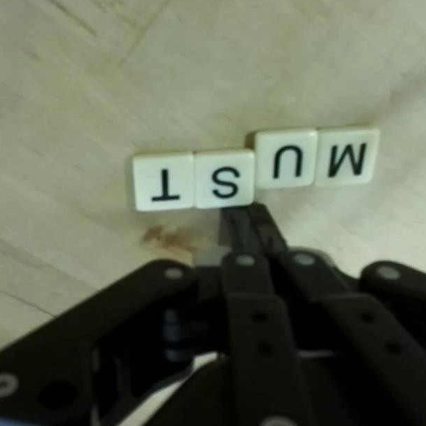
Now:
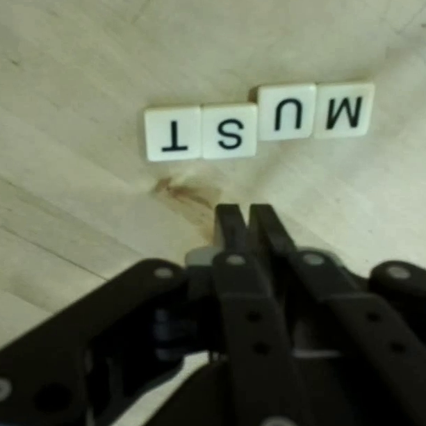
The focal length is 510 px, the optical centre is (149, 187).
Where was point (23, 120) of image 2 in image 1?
[1, 168]
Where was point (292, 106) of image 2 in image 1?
[291, 153]
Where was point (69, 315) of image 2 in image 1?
on the gripper
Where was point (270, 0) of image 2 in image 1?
[268, 42]
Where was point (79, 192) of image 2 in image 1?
[62, 242]
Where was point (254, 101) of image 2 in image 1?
[251, 147]
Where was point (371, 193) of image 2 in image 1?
[375, 241]
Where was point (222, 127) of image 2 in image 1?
[217, 175]
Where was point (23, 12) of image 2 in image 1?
[0, 55]
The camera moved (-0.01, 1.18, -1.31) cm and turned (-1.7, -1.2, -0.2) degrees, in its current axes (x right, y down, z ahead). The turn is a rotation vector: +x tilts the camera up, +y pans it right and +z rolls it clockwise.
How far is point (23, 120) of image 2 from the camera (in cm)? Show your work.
Same point in image 1: (1, 168)
Lens distortion: small
Without the rotation = (1, 168) rotated by (1.7, 1.2, 0.2) degrees = (12, 152)
Parallax in y = 152 − 120 = 32 px
Pixels from centre = 152 − 187 = -35 px
Depth = (focal length × move down − pixels from centre × move ahead) / parallax = (510 × 1.18 − (-35) × (-1.31)) / 32 = (601.8 − 45.85) / 32 = 555.95 / 32 = 17.4 cm
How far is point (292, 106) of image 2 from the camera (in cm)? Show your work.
Same point in image 1: (291, 153)
Lens distortion: small
Without the rotation = (291, 153) rotated by (1.7, 1.2, 0.2) degrees = (303, 138)
Parallax in y = 138 − 106 = 32 px
Pixels from centre = 138 − 187 = -49 px
Depth = (focal length × move down − pixels from centre × move ahead) / parallax = (510 × 1.18 − (-49) × (-1.31)) / 32 = (601.8 − 64.19) / 32 = 537.61 / 32 = 16.8 cm
